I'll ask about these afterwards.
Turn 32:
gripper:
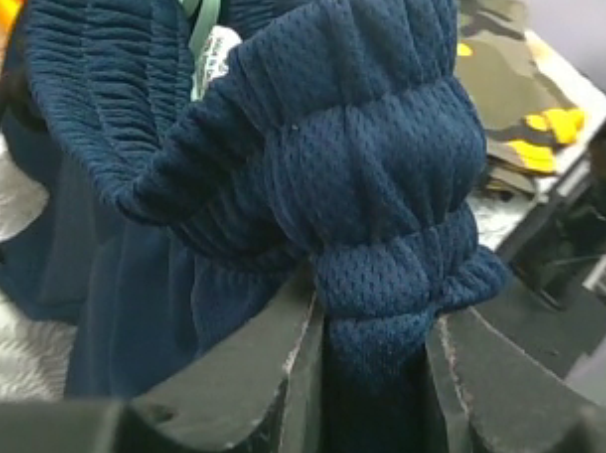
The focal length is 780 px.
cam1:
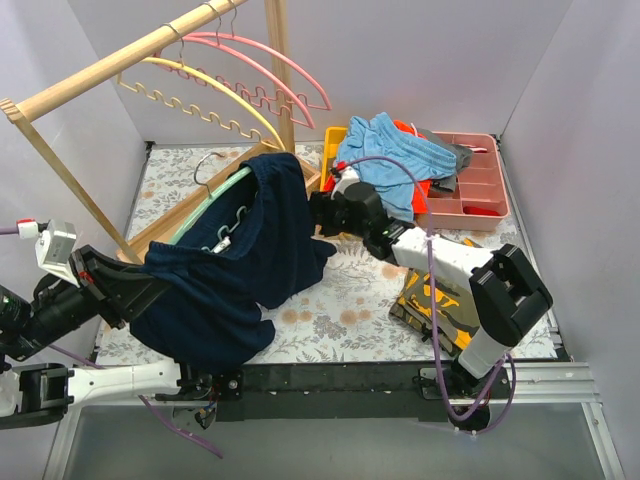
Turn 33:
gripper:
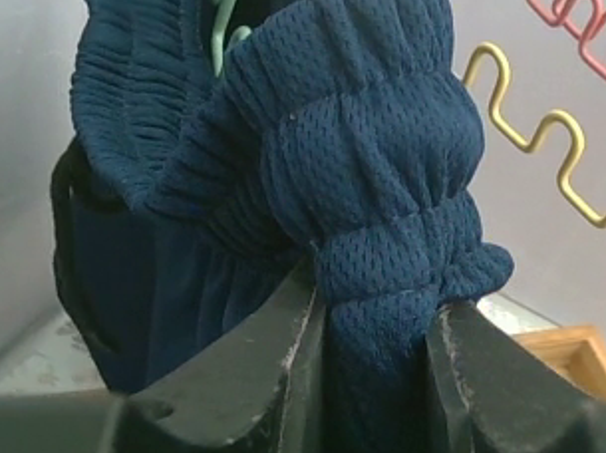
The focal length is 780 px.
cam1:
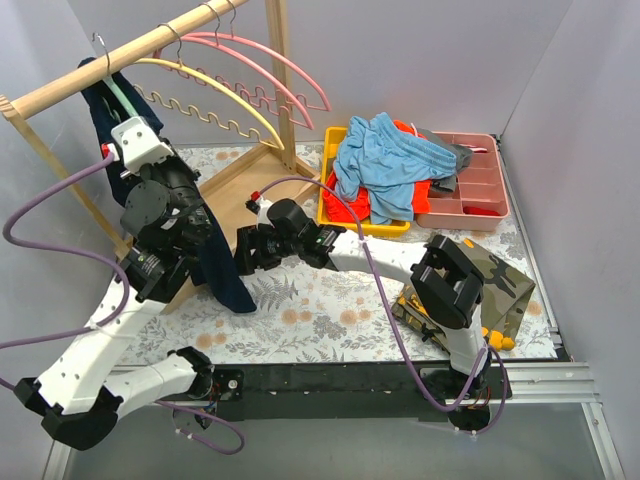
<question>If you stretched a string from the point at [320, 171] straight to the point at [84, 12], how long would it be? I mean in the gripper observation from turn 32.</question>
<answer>115 millimeters</answer>
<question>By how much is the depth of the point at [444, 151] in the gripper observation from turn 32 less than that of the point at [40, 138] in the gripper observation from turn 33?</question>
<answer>483 millimeters</answer>
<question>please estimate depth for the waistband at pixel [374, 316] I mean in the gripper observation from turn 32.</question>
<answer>107 millimeters</answer>
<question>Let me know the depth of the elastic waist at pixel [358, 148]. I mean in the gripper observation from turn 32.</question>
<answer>106 millimeters</answer>
